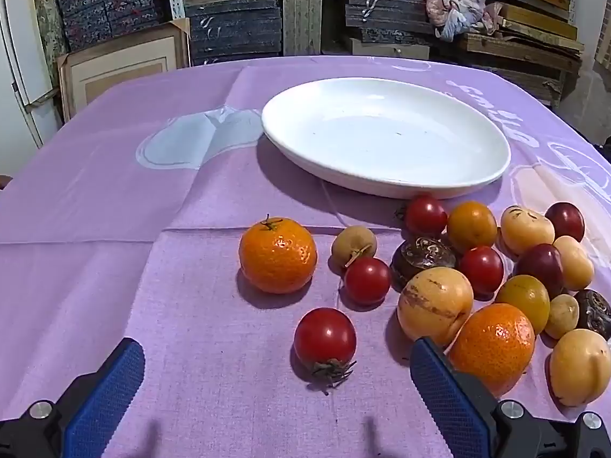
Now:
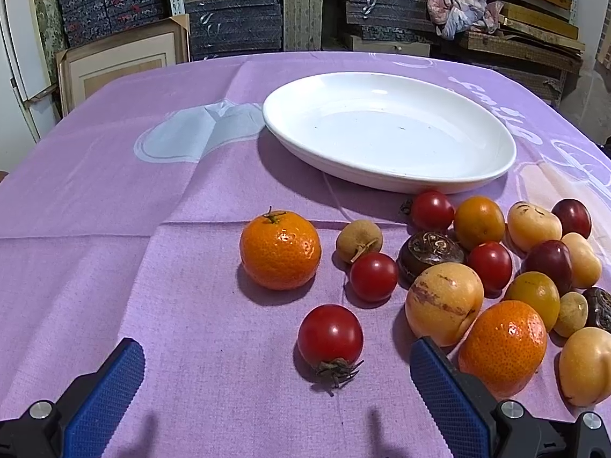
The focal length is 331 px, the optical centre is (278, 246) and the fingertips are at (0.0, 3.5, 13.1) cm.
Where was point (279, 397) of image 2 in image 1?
[276, 395]
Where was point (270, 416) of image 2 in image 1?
[268, 414]
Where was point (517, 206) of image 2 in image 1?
[510, 210]
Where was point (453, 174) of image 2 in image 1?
[448, 180]
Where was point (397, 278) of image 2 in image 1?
[390, 282]
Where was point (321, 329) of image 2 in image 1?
[316, 331]
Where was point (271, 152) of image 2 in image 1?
[270, 159]
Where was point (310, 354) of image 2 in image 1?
[305, 355]
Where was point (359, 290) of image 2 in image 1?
[353, 294]
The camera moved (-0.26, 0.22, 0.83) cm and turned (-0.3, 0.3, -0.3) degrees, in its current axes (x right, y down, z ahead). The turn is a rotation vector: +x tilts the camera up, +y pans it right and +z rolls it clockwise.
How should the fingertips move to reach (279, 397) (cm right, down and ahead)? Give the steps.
Same point in image 1: (276, 395)
Lens distortion: small
With the camera's turn undone = (276, 395) rotated by (0.3, -0.3, 0.3) degrees = (273, 393)
Disparity in x = 273 - 279 = -6 px, too small to triangulate
Estimated depth ~ 15.0 cm
Right of the camera ~ 0.1 cm
Down from the camera ~ 7.4 cm
Offset = (right, down, depth) - fingertips = (0.1, 7.4, 15.0) - (0.0, 3.5, 13.1) = (0.1, 3.9, 1.9) cm
Between the fingers? no
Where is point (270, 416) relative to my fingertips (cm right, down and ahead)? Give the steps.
Same point in image 1: (268, 414)
Lens distortion: too large to triangulate
Estimated depth ~ 14.3 cm
Right of the camera ~ -0.3 cm
Down from the camera ~ 8.1 cm
Offset = (right, down, depth) - fingertips = (-0.3, 8.1, 14.3) - (0.0, 3.5, 13.1) = (-0.3, 4.6, 1.2) cm
Between the fingers? no
